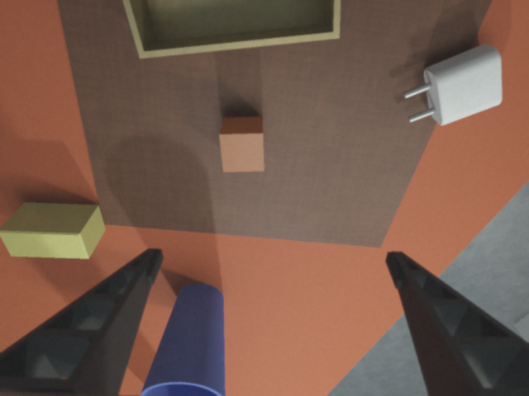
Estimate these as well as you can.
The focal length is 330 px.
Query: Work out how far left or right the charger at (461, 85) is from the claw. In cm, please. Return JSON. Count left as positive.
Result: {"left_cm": -11.9}
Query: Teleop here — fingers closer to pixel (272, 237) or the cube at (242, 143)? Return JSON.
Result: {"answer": "cube at (242, 143)"}
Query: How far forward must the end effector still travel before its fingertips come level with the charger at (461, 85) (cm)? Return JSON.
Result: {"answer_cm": 11.7}
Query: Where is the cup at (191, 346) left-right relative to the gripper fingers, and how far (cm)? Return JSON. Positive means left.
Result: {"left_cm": 6.9}
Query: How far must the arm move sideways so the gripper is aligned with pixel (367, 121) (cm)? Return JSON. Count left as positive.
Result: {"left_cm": -7.0}
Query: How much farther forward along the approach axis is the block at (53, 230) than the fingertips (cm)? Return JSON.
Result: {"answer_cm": 9.7}
